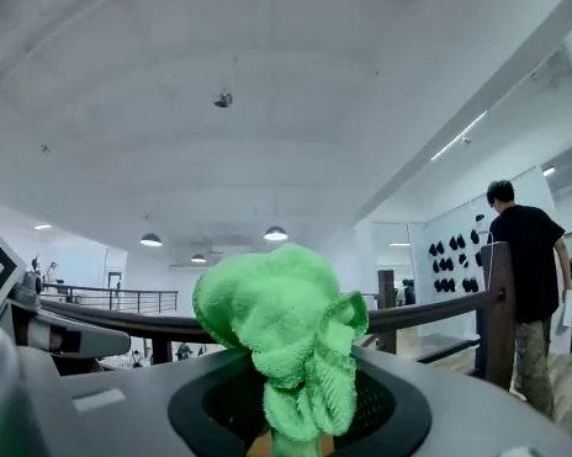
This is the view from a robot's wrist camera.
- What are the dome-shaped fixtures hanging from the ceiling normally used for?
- They are normally used to light up a room.
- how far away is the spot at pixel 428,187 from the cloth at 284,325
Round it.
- 4.3 meters
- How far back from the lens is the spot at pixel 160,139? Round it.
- 2.8 meters
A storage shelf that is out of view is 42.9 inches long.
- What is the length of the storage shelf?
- 42.9 inches
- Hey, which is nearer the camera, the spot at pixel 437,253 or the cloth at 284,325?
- The cloth at 284,325
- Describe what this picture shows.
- A bright green cloth is held up in front of the camera in a white-ceilinged indoor space with railings, hanging lamps, and a person in a black shirt standing on the right.
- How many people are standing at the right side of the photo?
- There is one person standing there.
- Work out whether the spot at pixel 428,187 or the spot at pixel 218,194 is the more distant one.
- The spot at pixel 218,194
